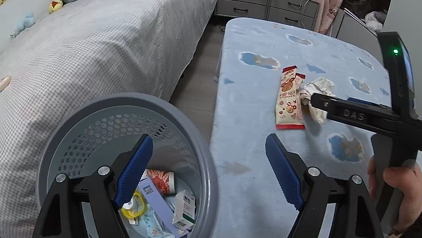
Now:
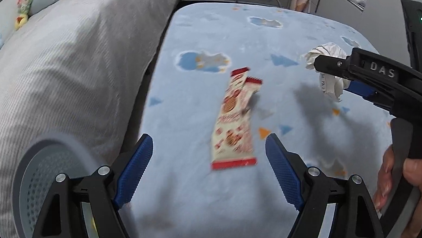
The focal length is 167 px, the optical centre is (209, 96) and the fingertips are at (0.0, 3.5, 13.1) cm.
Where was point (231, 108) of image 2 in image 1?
[289, 88]
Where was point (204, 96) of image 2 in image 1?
[265, 83]
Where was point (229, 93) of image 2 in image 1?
[284, 80]
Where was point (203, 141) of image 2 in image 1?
[269, 111]
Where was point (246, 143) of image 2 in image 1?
[298, 113]
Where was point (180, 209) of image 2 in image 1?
[256, 155]
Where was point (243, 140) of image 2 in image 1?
[296, 110]
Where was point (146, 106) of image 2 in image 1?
[220, 84]
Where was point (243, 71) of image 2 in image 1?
[292, 68]
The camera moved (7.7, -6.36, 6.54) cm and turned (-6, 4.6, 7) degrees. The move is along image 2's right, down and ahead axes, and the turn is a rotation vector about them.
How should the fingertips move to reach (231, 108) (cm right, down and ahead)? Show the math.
Same point in image 1: (289, 88)
Lens distortion: small
Corrected for the turn = (289, 88) rotated by (6, -4.6, -7) degrees = (271, 62)
Parallax in y = 62 − 108 = -46 px
Pixels from centre = 62 − 96 = -34 px
Depth = (focal length × move down − pixels from centre × move ahead) / parallax = (167 × (-6.36) − (-34) × 6.54) / (-46) = (-1062.12 − (-222.36)) / (-46) = -839.76 / (-46) = 18.3 cm
Right of the camera = (x − centre x) × depth / focal length = (231 − 209) × 18.3 / 167 = 2.4 cm
Down from the camera = (y − centre y) × depth / focal length = (108 − 96) × 18.3 / 167 = 1.3 cm
Offset = (right, down, depth) − fingertips = (2.4, 1.3, 18.3) − (0.0, 3.5, 13.1) = (2.4, -2.2, 5.2) cm
If I closed now, would that point be between the fingertips? no
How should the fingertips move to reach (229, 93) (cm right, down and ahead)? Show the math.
Same point in image 1: (284, 80)
Lens distortion: too large to triangulate
Estimated depth ≈ 19.8 cm
Right of the camera = (x − centre x) × depth / focal length = (229 − 209) × 19.8 / 167 = 2.4 cm
Down from the camera = (y − centre y) × depth / focal length = (93 − 96) × 19.8 / 167 = -0.4 cm
Offset = (right, down, depth) − fingertips = (2.4, -0.4, 19.8) − (0.0, 3.5, 13.1) = (2.4, -3.9, 6.7) cm
If I closed now, would that point be between the fingertips? no
